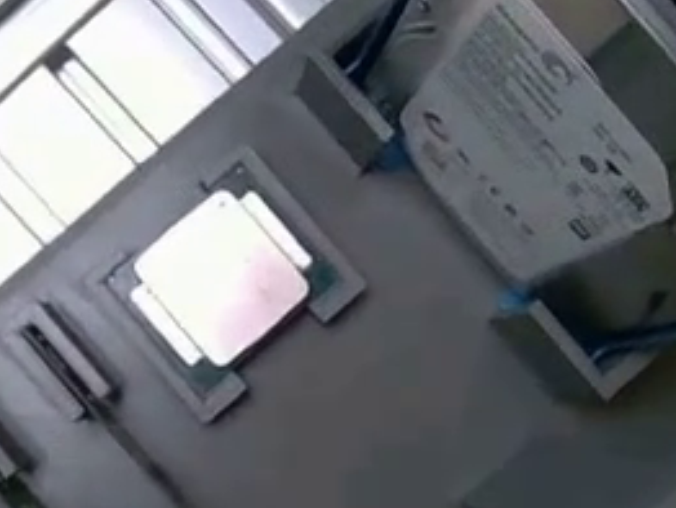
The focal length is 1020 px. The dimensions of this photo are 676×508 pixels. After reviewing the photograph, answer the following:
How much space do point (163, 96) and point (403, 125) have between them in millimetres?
80

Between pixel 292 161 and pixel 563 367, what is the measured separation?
4.02 inches

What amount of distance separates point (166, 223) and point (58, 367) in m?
0.060

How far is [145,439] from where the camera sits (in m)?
0.307

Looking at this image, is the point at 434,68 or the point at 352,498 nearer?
the point at 434,68

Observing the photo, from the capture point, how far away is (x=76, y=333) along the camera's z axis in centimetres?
30.7

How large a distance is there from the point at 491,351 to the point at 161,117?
127 mm

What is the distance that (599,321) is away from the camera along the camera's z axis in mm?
286

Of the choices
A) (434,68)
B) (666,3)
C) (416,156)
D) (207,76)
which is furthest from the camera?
(207,76)

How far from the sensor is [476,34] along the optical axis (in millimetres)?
235

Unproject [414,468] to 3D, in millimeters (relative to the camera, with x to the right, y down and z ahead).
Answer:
(23, 66, 316)

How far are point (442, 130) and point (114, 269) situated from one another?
0.102 meters

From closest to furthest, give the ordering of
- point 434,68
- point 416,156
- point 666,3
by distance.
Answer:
1. point 666,3
2. point 434,68
3. point 416,156

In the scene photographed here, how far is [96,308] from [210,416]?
0.049 metres

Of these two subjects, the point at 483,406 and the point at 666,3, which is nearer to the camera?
the point at 666,3

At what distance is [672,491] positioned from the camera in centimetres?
18.9

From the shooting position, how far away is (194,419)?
30.9 cm

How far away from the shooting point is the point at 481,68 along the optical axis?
9.58 inches

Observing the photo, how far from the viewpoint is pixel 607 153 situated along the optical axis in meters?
0.226

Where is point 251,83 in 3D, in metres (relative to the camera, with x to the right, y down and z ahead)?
(-0.028, -0.053, 0.328)

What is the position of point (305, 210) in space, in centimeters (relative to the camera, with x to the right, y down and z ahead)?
(-1.1, -1.3, 32.3)

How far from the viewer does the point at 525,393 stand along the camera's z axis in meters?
0.324

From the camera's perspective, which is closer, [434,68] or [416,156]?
[434,68]
